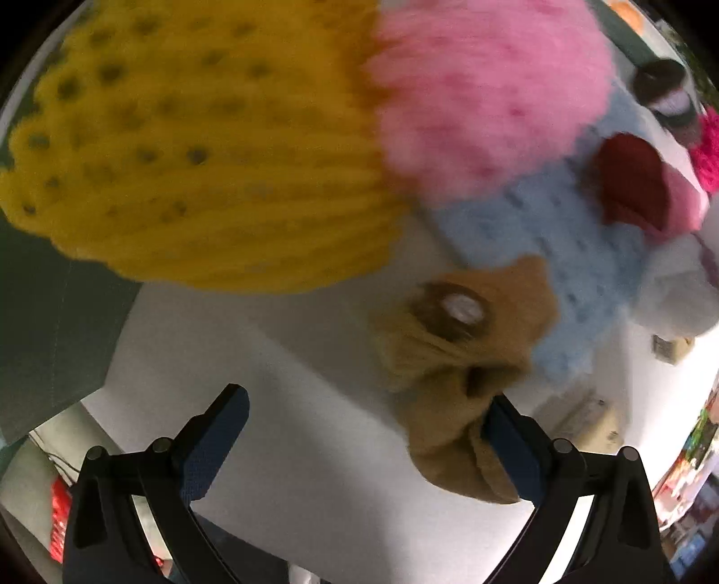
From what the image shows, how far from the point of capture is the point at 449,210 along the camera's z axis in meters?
0.10

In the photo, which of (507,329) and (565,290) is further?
(565,290)

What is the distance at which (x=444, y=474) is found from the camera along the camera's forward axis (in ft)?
0.34

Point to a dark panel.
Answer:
(49, 332)

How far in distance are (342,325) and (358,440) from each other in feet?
0.19

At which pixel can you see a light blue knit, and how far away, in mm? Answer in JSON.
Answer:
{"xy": [579, 251], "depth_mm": 102}

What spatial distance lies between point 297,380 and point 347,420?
30mm

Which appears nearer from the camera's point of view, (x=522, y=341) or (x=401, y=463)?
(x=522, y=341)

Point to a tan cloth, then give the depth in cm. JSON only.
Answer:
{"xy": [454, 359], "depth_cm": 8.4}

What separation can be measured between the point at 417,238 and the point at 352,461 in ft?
0.36

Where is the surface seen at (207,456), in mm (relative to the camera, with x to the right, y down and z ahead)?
(-48, 46, 67)

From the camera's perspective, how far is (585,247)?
102 mm

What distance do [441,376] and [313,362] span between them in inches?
2.13

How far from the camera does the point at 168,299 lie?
0.377 feet

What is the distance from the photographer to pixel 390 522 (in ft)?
0.43

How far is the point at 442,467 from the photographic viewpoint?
104 mm

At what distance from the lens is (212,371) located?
4.69 inches

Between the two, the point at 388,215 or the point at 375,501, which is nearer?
the point at 388,215

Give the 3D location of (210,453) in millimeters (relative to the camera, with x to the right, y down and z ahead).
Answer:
(-48, 46, 69)

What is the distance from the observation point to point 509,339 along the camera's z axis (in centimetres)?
7.9

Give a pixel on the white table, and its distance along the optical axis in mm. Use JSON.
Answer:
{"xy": [287, 404], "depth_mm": 120}
